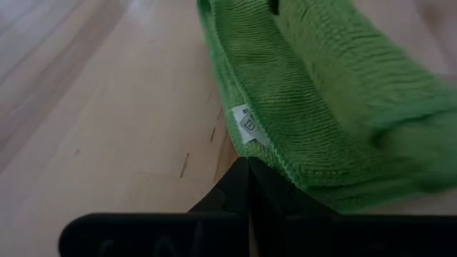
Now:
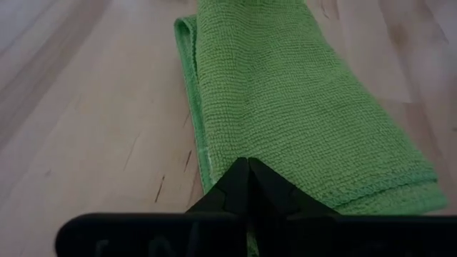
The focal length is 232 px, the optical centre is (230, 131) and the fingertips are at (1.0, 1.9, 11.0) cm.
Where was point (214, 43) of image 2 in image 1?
[236, 14]
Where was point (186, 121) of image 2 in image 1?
[211, 95]
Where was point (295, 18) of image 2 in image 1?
out of view
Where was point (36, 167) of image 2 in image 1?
[65, 150]
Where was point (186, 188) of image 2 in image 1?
[212, 163]
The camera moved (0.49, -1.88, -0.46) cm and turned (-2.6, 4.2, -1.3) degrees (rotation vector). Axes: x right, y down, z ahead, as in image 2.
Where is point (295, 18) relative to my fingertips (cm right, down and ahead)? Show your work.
Same point in image 1: out of view, so can't triangulate
Depth by eye: about 15.7 cm
Right of the camera = (x - centre x) * depth / focal length = (295 - 230) * 15.7 / 232 = 4.4 cm
Down from the camera = (y - centre y) * depth / focal length = (18 - 131) * 15.7 / 232 = -7.6 cm
From the fingertips = (right, down, depth) - fingertips = (4.4, -7.6, 15.7) - (1.0, 1.9, 11.0) = (3.4, -9.5, 4.7) cm
Between the fingers? no
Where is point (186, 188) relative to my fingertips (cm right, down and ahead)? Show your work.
Same point in image 1: (212, 163)
Lens distortion: small
Without the rotation = (212, 163) rotated by (2.6, -4.2, 1.3) degrees = (194, 152)
Disparity in y = 152 - 188 = -36 px
Pixels from centre = 152 - 131 = 21 px
Depth = (focal length * move down - pixels from centre * move ahead) / disparity = (232 * (-1.88) - 21 * (-0.46)) / (-36) = (-436.16 - (-9.66)) / (-36) = -426.5 / (-36) = 11.8 cm
Right of the camera = (x - centre x) * depth / focal length = (186 - 230) * 11.8 / 232 = -2.2 cm
Down from the camera = (y - centre y) * depth / focal length = (188 - 131) * 11.8 / 232 = 2.9 cm
From the fingertips = (right, down, depth) - fingertips = (-2.2, 2.9, 11.8) - (1.0, 1.9, 11.0) = (-3.2, 1.0, 0.8) cm
Between the fingers? maybe
